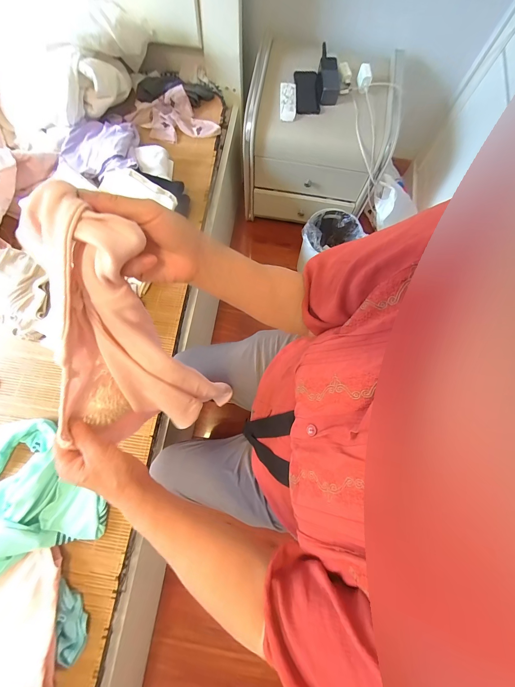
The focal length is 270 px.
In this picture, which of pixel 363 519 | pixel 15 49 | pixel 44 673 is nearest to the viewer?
pixel 363 519

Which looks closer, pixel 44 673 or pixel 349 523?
pixel 349 523

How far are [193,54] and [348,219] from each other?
2.478 feet

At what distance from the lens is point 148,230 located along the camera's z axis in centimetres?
25.3

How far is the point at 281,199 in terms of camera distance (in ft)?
3.66

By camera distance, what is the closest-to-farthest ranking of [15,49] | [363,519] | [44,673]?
[363,519] < [44,673] < [15,49]

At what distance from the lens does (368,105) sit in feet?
3.05

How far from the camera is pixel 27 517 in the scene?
0.57m

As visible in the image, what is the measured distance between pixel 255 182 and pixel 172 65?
479 mm

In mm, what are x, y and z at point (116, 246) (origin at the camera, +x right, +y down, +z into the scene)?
(-119, -82, 227)

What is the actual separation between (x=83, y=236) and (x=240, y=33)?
1125 mm

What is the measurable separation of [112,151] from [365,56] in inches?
35.10

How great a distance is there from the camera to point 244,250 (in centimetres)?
136.6

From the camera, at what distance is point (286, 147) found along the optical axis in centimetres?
92.1

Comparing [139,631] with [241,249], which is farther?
[241,249]

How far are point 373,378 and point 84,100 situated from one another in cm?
114.0

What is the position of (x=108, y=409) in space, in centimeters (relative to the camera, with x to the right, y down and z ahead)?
(-19.8, 8.8, 35.8)

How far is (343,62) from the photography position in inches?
36.60

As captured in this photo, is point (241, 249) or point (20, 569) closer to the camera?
point (20, 569)

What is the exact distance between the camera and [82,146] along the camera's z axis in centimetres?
80.2

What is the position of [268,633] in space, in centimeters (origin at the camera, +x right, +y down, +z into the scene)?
(1.0, 27.2, 25.3)

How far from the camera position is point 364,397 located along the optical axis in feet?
0.85

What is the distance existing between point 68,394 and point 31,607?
0.55m
